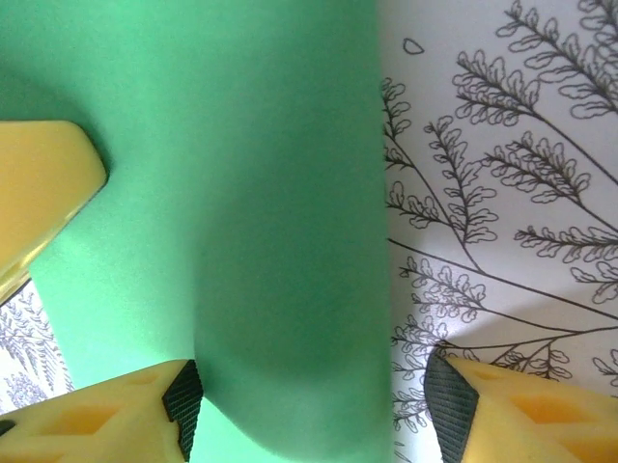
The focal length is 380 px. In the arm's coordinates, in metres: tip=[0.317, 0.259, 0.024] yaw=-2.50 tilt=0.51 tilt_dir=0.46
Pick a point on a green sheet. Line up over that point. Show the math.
Green sheet: at (228, 248)
Spot straight below the gripper: (318, 371)
Offset right in the picture ≈ -0.022 m
Offset up in the picture ≈ 0.031 m
Picture right, in the arm's axes = (cos(yaw), sin(yaw)) = (cos(-2.50), sin(-2.50)) = (-0.801, -0.598)
Picture up, in the arm's axes = (-sin(yaw), cos(yaw)) = (0.598, -0.801)
Move = offset right · picture right + offset up · picture up = -0.022 · (-0.801, -0.598) + 0.031 · (0.598, -0.801) = (0.036, -0.012) m
New position = tip + move = (0.317, 0.259) + (0.036, -0.012) = (0.353, 0.247) m
Distance to move = √(0.036² + (-0.012)²) = 0.038 m
Already lined up (within 0.02 m)? 0.038 ≥ 0.02, so no
